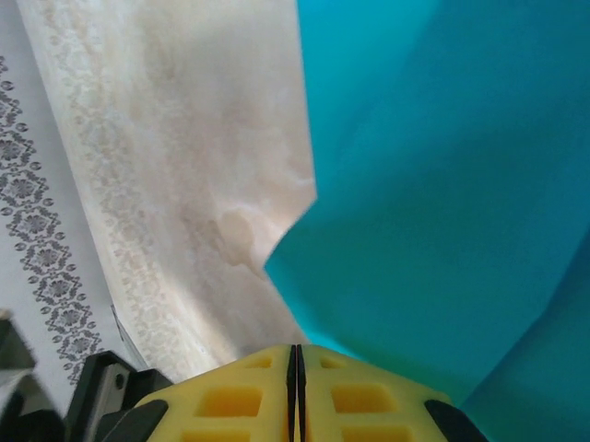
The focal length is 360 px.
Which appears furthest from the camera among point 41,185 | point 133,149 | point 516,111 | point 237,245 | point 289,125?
point 41,185

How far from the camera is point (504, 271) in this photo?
56 mm

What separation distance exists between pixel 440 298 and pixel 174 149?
0.498ft

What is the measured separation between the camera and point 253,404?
0.229 ft

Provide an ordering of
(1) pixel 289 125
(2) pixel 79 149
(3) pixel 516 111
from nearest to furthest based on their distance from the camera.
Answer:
(3) pixel 516 111, (1) pixel 289 125, (2) pixel 79 149

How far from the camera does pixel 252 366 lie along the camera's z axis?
0.255ft

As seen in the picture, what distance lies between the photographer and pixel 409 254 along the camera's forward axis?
0.221 feet

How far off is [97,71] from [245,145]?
196 millimetres

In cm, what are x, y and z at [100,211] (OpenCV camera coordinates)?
(-23.7, -1.7, 43.9)

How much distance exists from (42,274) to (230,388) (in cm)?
66.8

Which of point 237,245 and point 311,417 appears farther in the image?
point 237,245

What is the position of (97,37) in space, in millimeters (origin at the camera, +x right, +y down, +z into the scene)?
(-127, -121, 231)

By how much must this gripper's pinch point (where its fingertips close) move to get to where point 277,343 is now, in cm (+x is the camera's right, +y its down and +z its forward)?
(-0.8, 1.5, 6.0)

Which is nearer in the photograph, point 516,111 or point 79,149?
point 516,111

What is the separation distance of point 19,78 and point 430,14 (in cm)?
65.3

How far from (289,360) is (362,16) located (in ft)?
0.25

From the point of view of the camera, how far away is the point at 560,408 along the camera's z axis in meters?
0.07

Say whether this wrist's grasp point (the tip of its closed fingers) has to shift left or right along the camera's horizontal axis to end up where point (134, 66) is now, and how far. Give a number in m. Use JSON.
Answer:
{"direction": "left", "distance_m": 0.086}

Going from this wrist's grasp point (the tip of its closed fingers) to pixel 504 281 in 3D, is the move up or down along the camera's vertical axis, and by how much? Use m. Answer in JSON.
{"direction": "up", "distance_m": 0.026}

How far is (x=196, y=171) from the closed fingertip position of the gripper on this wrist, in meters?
0.10

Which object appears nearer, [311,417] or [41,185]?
[311,417]

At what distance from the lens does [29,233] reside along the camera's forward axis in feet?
1.88

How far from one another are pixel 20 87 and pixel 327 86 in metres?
0.62

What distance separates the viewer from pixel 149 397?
66 millimetres

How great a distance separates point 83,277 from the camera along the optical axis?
633 millimetres

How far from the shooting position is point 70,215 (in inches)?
23.63

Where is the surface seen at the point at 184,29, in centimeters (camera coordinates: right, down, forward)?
(-4.1, -7.3, 13.5)
